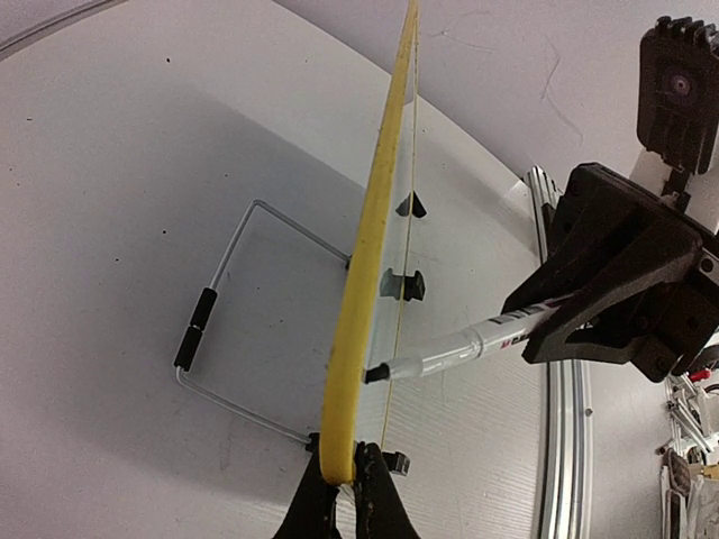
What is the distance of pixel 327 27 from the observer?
0.583 m

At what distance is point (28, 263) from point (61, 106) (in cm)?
15.9

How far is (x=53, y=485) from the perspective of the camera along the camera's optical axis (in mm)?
143

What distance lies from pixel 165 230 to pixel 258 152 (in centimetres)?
12.9

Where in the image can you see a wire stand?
(205, 309)

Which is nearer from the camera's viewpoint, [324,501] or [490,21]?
[324,501]

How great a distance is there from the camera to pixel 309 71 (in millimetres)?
467

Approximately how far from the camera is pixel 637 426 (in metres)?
0.482

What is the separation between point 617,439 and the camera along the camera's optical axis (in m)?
0.428

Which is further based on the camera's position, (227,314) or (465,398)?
(465,398)

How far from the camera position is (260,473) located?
212 mm

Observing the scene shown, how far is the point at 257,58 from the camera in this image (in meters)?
0.425

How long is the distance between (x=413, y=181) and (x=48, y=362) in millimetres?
414

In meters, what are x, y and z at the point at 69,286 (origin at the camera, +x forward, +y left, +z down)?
(0.202, 0.182, 0.016)

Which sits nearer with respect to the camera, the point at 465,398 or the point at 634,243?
the point at 634,243

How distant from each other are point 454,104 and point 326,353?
0.543 meters

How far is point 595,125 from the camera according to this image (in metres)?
0.574

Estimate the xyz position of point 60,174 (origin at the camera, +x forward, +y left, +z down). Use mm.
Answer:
(230, 222, -68)
